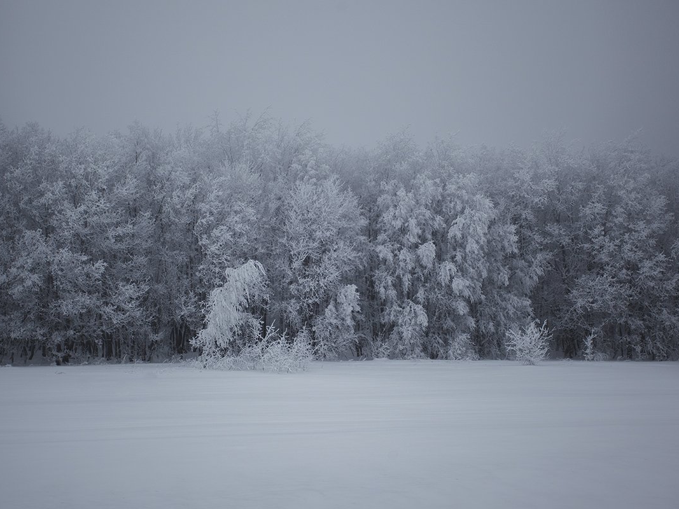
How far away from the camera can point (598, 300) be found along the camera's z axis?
33.7 metres

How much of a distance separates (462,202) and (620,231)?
360 inches

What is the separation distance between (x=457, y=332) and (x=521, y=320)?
3.82 m

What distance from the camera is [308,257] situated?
3258cm

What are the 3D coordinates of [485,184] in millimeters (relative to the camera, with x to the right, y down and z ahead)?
(8994, -4301, 37613)

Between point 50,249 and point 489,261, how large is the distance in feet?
75.8

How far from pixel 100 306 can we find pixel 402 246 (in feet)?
53.2

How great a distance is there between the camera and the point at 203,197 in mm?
32218

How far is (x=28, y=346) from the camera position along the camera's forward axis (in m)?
30.2

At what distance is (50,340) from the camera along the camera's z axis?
2784 centimetres

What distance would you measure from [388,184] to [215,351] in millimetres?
15548

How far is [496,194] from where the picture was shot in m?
37.8

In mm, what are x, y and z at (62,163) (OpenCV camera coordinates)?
(-13489, -4440, 29443)

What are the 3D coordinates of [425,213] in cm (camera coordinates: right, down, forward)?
(479, -229, 3395)

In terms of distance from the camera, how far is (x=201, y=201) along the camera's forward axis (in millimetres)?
32248

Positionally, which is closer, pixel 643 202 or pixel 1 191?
pixel 1 191

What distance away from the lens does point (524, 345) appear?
27670 millimetres

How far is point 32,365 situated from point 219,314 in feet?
33.8

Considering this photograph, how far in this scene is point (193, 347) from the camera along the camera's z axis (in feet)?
108

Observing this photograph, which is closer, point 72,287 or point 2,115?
point 72,287

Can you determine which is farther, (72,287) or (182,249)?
(182,249)
